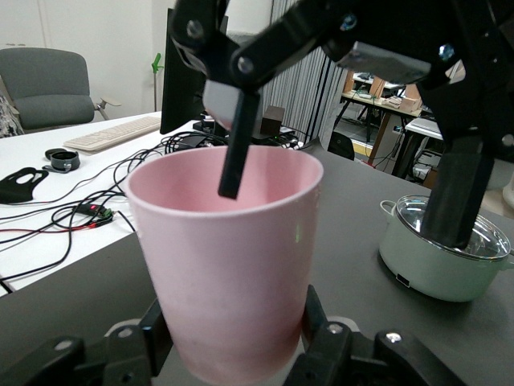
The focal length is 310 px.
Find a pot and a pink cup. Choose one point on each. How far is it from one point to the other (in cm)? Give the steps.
Pot: pixel (443, 273), depth ≈ 61.8 cm
Pink cup: pixel (229, 260), depth ≈ 8.7 cm
Gap in the image plane ≈ 40.1 cm
Depth gap = 61.8 - 8.7 = 53.1 cm
Straight-line distance = √(gap in the image plane² + depth gap²) = √(40.1² + 53.1²) = 66.5 cm
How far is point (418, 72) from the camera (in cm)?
13.4
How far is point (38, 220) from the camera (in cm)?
70.0
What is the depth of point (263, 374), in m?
0.120
